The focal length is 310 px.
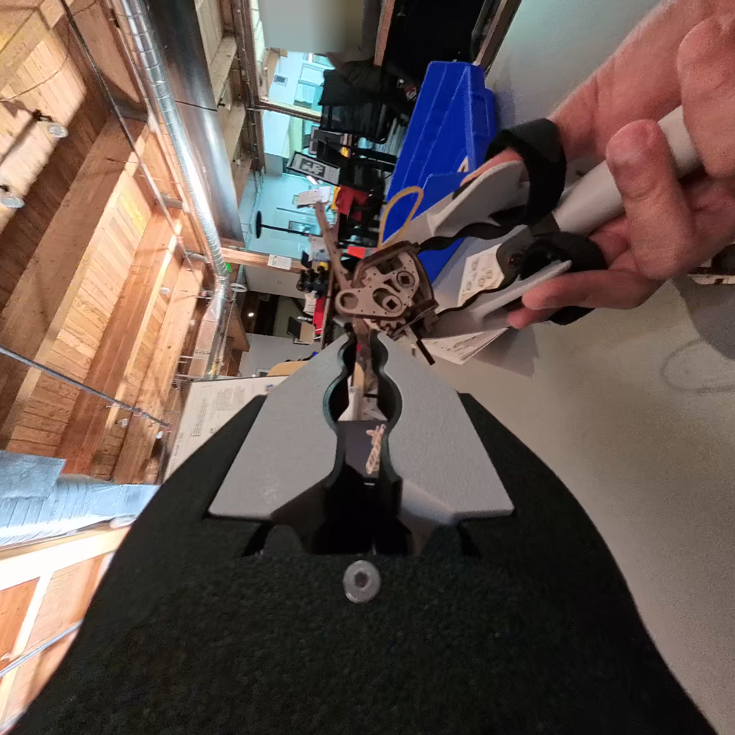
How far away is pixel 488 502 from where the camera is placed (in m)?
0.07

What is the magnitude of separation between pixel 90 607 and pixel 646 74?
23.3 centimetres

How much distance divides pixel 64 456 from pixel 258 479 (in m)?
4.79

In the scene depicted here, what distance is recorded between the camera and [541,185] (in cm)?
14.7

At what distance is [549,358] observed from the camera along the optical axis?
285mm

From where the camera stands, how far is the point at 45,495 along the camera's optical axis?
7.159ft

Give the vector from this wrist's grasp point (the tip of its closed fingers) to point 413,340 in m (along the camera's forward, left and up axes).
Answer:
(0.006, -0.023, -0.001)

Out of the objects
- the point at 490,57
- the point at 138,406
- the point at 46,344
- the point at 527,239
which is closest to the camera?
the point at 527,239

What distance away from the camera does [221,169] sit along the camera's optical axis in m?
4.59

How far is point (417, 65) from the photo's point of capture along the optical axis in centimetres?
146.3

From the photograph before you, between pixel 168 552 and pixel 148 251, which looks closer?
pixel 168 552

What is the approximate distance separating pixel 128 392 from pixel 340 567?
5764 millimetres

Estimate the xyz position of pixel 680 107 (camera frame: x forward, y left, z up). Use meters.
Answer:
(0.112, -0.114, 0.094)

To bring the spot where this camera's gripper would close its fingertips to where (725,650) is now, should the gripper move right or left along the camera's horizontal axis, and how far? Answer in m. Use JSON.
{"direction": "right", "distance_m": 0.175}

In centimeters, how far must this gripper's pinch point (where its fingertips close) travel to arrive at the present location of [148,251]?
552.7

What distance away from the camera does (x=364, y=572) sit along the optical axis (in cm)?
5.2

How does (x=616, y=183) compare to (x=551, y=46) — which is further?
(x=551, y=46)

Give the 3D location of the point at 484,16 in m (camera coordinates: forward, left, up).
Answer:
(1.152, -0.438, 1.312)

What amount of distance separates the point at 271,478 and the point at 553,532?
0.06 m

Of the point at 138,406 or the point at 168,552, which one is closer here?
the point at 168,552

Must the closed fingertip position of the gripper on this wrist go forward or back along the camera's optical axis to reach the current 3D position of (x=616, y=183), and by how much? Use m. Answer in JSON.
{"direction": "back", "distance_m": 0.027}

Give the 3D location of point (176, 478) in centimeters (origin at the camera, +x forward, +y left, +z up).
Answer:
(7.0, 4.4, -2.5)

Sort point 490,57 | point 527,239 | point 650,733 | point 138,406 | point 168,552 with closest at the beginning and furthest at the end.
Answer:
1. point 650,733
2. point 168,552
3. point 527,239
4. point 490,57
5. point 138,406

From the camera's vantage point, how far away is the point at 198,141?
165.49 inches

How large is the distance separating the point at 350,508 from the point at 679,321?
460 mm

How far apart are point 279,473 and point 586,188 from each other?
0.18 metres

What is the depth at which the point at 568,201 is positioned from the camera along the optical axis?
0.514 feet
